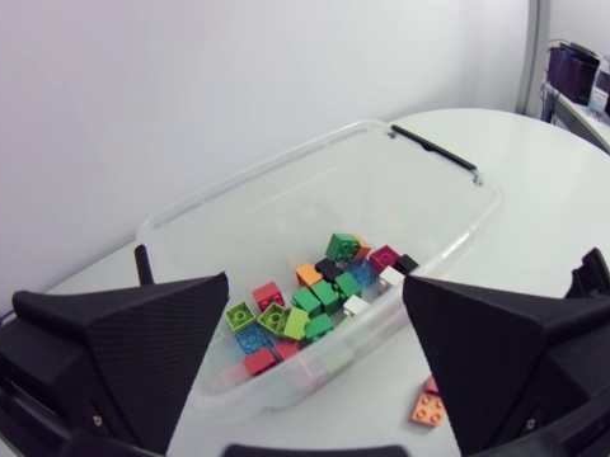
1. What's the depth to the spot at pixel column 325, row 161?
I'd say 30.7 cm.
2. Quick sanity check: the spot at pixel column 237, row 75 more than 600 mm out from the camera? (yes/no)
no
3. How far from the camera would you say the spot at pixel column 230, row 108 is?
46.6 cm from the camera.
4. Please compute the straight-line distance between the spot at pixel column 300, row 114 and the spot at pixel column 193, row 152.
22.6 cm or so.
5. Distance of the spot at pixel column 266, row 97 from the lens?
48.8 cm.
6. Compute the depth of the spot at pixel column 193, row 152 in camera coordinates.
The spot at pixel column 193, row 152 sits about 47.6 cm away.
